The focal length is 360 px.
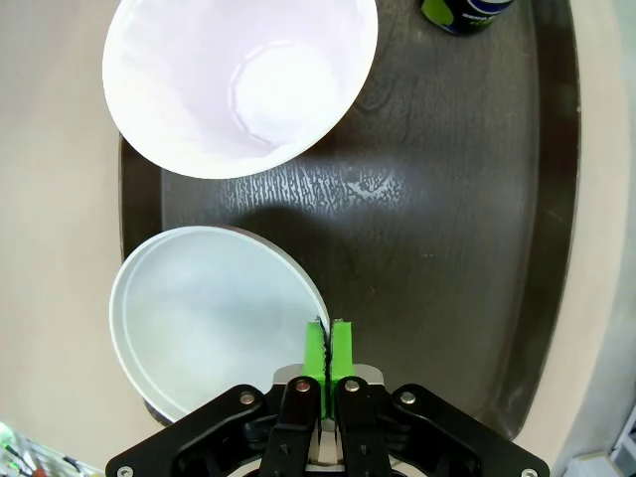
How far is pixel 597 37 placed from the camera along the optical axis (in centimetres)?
17.8

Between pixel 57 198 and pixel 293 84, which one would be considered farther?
pixel 57 198

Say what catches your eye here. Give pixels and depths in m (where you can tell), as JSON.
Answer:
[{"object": "white bowl", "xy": [210, 309], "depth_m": 0.175}, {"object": "can", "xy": [462, 13]}, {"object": "white cup", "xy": [243, 80], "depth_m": 0.204}]

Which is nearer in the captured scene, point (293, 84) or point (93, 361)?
point (293, 84)

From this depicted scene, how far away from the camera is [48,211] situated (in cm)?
23.9

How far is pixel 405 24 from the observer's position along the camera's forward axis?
190mm

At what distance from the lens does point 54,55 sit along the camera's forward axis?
0.211 meters

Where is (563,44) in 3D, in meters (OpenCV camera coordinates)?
(0.157, -0.130, 0.166)

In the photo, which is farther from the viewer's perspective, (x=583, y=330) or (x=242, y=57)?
(x=583, y=330)

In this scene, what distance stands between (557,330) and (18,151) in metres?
0.472

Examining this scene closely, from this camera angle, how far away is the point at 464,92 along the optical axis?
196 mm

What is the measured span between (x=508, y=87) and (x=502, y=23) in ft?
0.153

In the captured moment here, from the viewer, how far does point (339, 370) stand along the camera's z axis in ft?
0.396

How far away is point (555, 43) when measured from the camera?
6.80 inches

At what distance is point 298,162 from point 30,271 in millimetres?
265

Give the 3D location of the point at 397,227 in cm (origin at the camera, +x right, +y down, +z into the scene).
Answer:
(4.9, -1.2, 21.8)

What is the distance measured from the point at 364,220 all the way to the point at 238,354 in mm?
108

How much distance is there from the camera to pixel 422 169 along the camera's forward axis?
0.685ft
